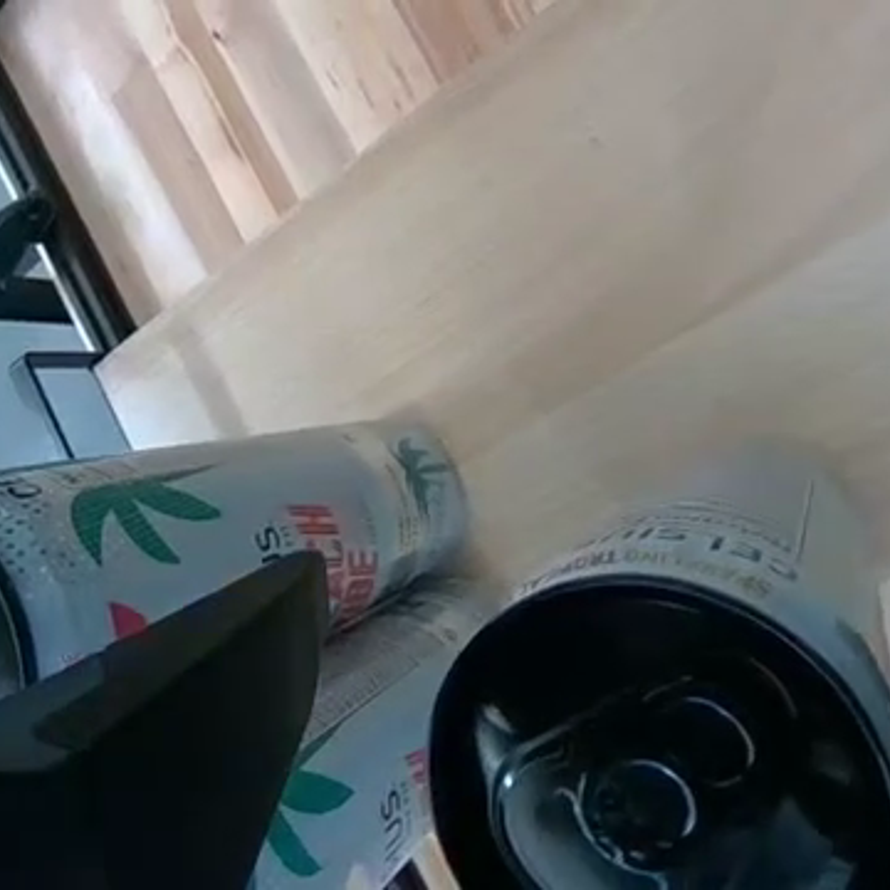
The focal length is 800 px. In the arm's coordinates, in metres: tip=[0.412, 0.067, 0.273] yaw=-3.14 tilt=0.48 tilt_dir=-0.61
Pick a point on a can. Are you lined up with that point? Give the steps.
Can: pixel (678, 757)
Spot straight below the gripper: (617, 591)
Offset right in the picture ≈ 0.015 m
Offset up in the picture ≈ -0.011 m
Picture right, in the arm's axes = (cos(yaw), sin(yaw)) = (cos(-3.14), sin(-3.14)) = (-1.000, -0.002)
Picture up, in the arm's axes = (-sin(yaw), cos(yaw)) = (0.002, -1.000)
Move = offset right × picture right + offset up × picture up = 0.015 × (-1.000, -0.002) + (-0.011) × (0.002, -1.000) = (-0.015, 0.011) m
Target = tip + move = (0.412, 0.067) + (-0.015, 0.011) = (0.397, 0.078) m
Distance to move = √((-0.015)² + 0.011²) = 0.019 m
Lined up (within 0.02 m)? 0.019 < 0.02, so yes
